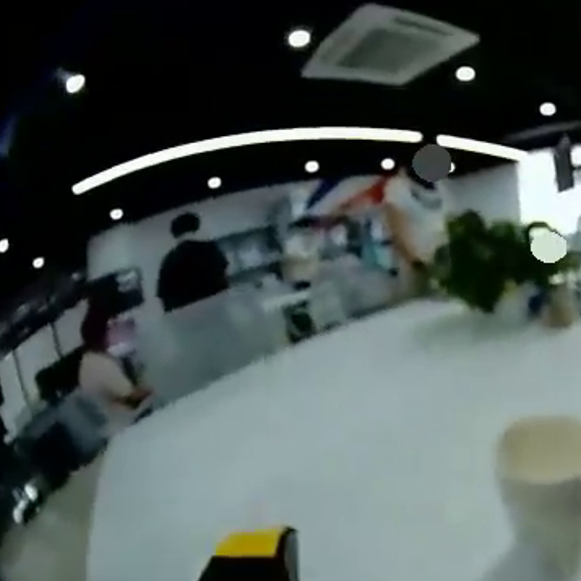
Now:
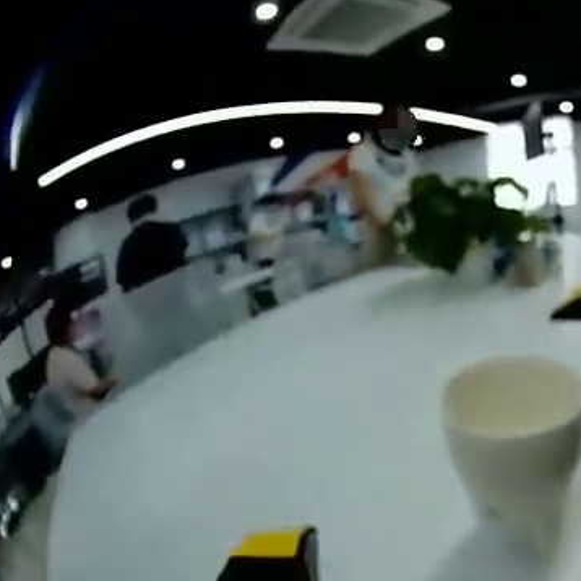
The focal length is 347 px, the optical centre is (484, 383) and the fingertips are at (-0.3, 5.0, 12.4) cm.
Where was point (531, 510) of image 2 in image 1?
[558, 537]
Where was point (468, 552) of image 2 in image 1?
[500, 573]
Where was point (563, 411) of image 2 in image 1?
out of view
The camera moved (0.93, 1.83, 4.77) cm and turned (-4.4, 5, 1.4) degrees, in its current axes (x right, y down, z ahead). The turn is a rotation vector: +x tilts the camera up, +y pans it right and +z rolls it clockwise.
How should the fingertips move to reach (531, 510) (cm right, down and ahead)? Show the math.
In image 1: (558, 537)
Lens distortion: too large to triangulate
Depth: about 15.8 cm
Right of the camera: about 2.2 cm
Down from the camera: about 6.1 cm
Offset = (right, down, depth) - fingertips = (2.2, 6.1, 15.8) - (-0.3, 5.0, 12.4) = (2.5, 1.1, 3.4) cm
Would closing now pinch that exact spot? no
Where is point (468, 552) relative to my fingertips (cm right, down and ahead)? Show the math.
In image 1: (500, 573)
Lens distortion: too large to triangulate
Depth: about 21.3 cm
Right of the camera: about -1.1 cm
Down from the camera: about 11.4 cm
Offset = (right, down, depth) - fingertips = (-1.1, 11.4, 21.3) - (-0.3, 5.0, 12.4) = (-0.8, 6.4, 8.9) cm
Would closing now pinch that exact spot? no
